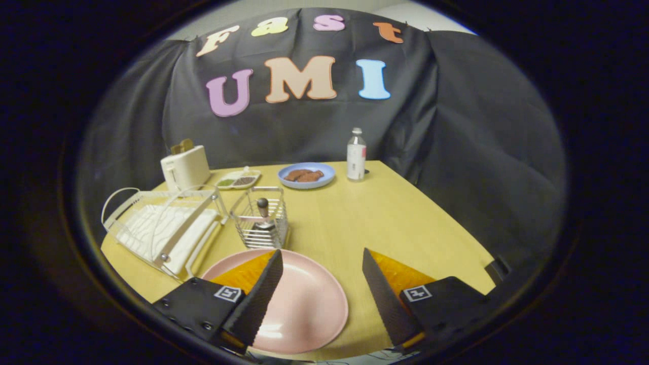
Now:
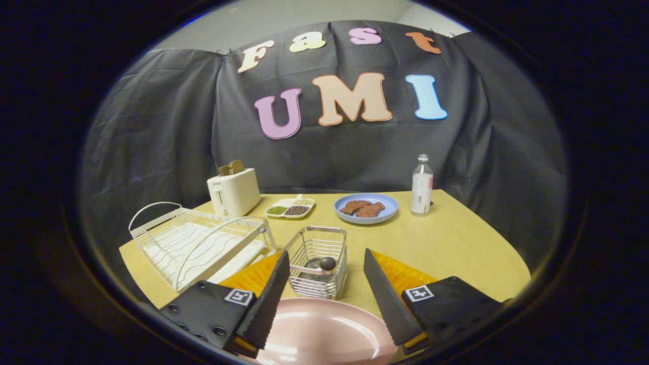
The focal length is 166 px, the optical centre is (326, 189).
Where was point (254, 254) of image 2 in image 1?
[209, 222]
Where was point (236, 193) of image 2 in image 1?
[187, 170]
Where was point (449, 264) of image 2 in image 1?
[381, 221]
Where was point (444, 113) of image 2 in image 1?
[387, 94]
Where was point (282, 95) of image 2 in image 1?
[233, 75]
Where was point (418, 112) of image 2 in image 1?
[361, 92]
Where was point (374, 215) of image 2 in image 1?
[314, 180]
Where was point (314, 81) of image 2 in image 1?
[266, 62]
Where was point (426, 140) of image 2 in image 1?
[366, 117]
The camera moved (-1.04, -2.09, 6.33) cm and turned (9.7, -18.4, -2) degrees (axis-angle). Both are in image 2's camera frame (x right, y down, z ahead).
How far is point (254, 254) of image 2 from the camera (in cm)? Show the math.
Same point in image 1: (209, 222)
Lens distortion: too large to triangulate
Estimated depth: about 29.5 cm
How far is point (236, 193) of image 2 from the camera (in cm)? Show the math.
Same point in image 1: (187, 170)
Lens distortion: too large to triangulate
Estimated depth: about 52.0 cm
